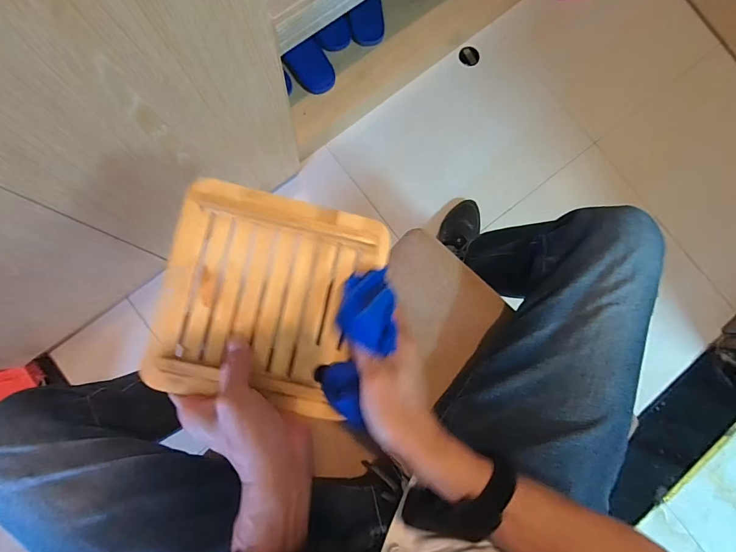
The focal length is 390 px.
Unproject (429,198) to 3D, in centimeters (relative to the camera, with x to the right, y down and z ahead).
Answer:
(16.2, -20.2, 102.3)

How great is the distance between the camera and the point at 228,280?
34.9 centimetres

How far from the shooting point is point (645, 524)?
1.001m

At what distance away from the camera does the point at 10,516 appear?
0.387 m

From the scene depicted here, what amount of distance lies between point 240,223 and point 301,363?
13.7 cm

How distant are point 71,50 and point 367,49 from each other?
0.755 m

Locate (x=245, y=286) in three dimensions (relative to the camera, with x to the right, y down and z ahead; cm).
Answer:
(-11.0, 0.9, 35.1)

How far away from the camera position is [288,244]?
1.169ft

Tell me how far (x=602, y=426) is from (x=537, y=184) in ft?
2.557

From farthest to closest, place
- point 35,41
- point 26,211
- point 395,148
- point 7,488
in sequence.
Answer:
point 395,148 > point 26,211 > point 7,488 > point 35,41

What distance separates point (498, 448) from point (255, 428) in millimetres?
259

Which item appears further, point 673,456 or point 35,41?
point 673,456

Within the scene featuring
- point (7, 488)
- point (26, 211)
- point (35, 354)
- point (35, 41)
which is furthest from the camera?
point (35, 354)

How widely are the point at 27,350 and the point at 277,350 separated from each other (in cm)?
75.0

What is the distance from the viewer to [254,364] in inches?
13.52

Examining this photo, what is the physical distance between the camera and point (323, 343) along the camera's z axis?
1.170 ft

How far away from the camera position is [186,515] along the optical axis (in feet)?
1.284

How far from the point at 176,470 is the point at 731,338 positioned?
1356 mm

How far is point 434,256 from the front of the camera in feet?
1.788

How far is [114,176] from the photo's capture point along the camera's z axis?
532 mm

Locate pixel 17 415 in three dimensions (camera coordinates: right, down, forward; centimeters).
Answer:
(-38.5, 15.3, 43.0)

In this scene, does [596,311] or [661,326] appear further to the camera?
[661,326]
